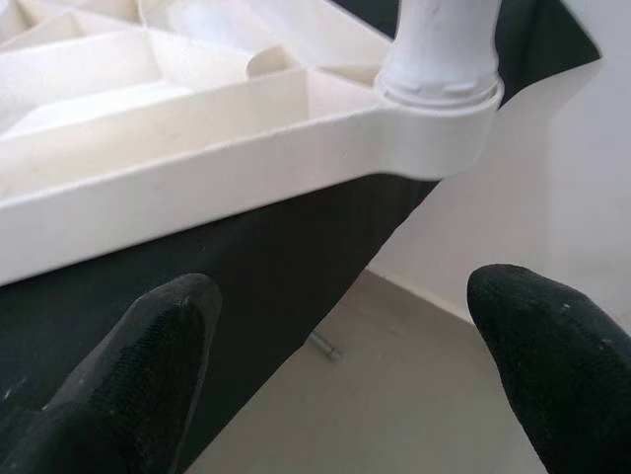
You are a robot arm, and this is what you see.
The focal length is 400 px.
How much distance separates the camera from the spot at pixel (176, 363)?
approx. 74mm
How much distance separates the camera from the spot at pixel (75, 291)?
approx. 185mm
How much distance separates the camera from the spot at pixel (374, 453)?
approx. 793mm
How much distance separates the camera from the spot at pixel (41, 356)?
approx. 164mm
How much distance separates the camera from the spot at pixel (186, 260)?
approx. 197mm
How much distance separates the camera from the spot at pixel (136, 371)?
approx. 64mm
